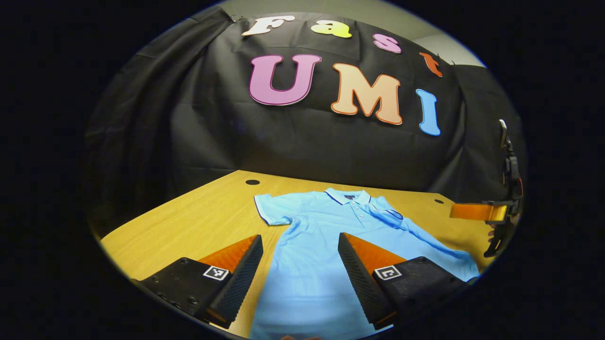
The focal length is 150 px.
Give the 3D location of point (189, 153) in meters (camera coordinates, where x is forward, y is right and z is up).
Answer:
(0.572, -0.540, 0.111)

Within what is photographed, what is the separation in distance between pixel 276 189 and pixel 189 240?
0.362m

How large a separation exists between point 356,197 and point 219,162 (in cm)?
60.1

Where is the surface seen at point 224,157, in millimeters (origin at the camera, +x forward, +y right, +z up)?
(623, -355, 84)

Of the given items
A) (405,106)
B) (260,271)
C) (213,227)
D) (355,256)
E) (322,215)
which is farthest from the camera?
(405,106)

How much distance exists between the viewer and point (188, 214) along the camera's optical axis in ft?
0.866

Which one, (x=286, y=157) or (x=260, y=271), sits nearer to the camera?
(x=260, y=271)

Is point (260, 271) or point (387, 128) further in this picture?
point (387, 128)

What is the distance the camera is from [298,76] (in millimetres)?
529

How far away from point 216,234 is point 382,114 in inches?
28.96

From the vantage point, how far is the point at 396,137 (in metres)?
0.571

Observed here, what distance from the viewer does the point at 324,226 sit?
30.2cm

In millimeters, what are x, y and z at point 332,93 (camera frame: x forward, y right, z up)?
(543, 130, 386)

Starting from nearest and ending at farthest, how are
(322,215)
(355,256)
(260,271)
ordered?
1. (355,256)
2. (260,271)
3. (322,215)

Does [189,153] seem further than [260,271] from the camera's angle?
Yes

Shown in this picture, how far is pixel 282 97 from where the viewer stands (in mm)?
556

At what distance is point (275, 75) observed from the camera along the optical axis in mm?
533

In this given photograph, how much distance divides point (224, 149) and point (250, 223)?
1.561 feet

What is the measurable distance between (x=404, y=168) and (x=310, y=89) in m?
0.591

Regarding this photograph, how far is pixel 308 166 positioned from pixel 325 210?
11.71 inches

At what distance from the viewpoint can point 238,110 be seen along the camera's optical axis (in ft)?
1.877

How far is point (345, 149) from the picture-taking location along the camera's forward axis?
1.994 ft

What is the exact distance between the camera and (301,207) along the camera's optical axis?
39.4 cm
